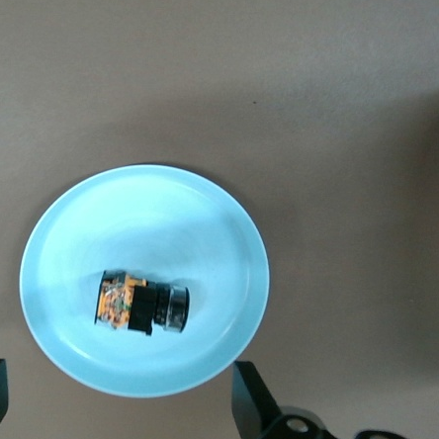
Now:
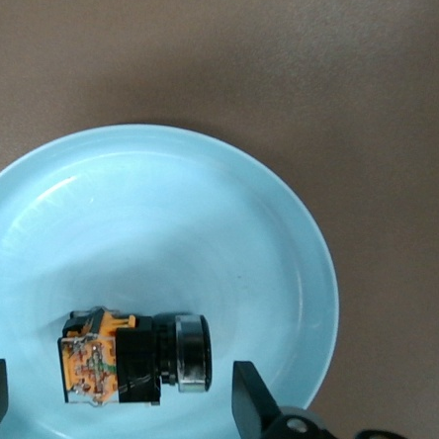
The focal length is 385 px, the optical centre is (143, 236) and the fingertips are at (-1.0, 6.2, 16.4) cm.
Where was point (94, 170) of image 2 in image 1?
[133, 187]
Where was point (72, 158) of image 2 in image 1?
[119, 179]
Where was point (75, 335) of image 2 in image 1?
[108, 283]
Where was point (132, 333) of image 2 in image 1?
[144, 289]
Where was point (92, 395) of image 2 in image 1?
[111, 322]
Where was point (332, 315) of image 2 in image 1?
[263, 303]
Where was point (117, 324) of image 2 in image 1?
[134, 282]
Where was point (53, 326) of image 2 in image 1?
[91, 277]
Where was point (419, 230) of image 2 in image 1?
[325, 262]
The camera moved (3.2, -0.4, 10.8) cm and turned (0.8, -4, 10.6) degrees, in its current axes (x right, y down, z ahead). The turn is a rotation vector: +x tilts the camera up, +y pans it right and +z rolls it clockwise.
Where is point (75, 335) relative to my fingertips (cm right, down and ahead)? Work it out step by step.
Same point in image 1: (108, 283)
Lens distortion: small
Corrected for the turn = (108, 283) rotated by (-0.8, 4, -10.6) degrees = (144, 291)
Disparity in x = 144 − 75 = 69 px
Pixels from centre = 144 − 143 = 1 px
Depth = (focal length × move right − pixels from centre × move ahead) ÷ disparity = (385 × 3.2 − 1 × 10.8) ÷ 69 = (1232 − 10.8) ÷ 69 = 1221.2 ÷ 69 = 17.7 cm
Right of the camera = (x − centre x) × depth ÷ focal length = (75 − 143) × 17.7 ÷ 385 = -3.1 cm
Down from the camera = (y − centre y) × depth ÷ focal length = (335 − 236) × 17.7 ÷ 385 = 4.6 cm
From the fingertips = (right, down, depth) − fingertips = (-3.1, 4.6, 17.7) − (-1.0, 6.2, 16.4) = (-2.1, -1.6, 1.3) cm
If I closed now, would that point be between the fingertips? maybe
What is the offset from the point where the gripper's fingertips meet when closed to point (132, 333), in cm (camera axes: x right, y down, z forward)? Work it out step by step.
Same point in image 1: (144, 289)
Lens distortion: small
Corrected for the turn = (144, 289) rotated by (-0.8, 4, -10.6) degrees = (181, 291)
Disparity in x = 181 − 132 = 49 px
Pixels from centre = 181 − 143 = 38 px
Depth = (focal length × move right − pixels from centre × move ahead) ÷ disparity = (385 × 3.2 − 38 × 10.8) ÷ 49 = (1232 − 410.4) ÷ 49 = 821.6 ÷ 49 = 16.8 cm
Right of the camera = (x − centre x) × depth ÷ focal length = (132 − 143) × 16.8 ÷ 385 = -0.5 cm
Down from the camera = (y − centre y) × depth ÷ focal length = (333 − 236) × 16.8 ÷ 385 = 4.2 cm
From the fingertips = (right, down, depth) − fingertips = (-0.5, 4.2, 16.8) − (-1.0, 6.2, 16.4) = (0.5, -2.0, 0.4) cm
If I closed now, would that point be between the fingertips? no
